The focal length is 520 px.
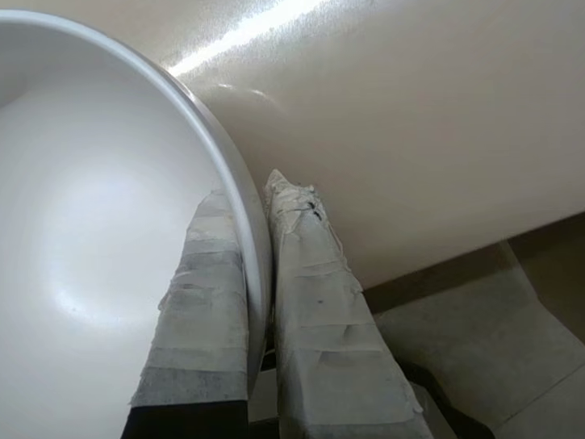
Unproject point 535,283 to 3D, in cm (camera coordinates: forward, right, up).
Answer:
(105.0, 45.0, -12.1)

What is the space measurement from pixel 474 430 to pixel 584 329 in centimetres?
29.4

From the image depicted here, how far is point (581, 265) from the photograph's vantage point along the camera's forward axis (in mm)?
672

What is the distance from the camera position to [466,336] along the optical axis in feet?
3.816

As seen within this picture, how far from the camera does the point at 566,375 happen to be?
3.849 ft

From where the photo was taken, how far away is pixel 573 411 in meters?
1.198

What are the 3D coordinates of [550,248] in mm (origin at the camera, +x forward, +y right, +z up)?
(787, 357, -42)

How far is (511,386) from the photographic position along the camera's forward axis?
120.0 centimetres

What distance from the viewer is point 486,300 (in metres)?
1.127

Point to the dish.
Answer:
(17, 257)

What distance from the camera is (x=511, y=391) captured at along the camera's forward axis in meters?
1.205

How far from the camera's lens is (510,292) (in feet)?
3.670
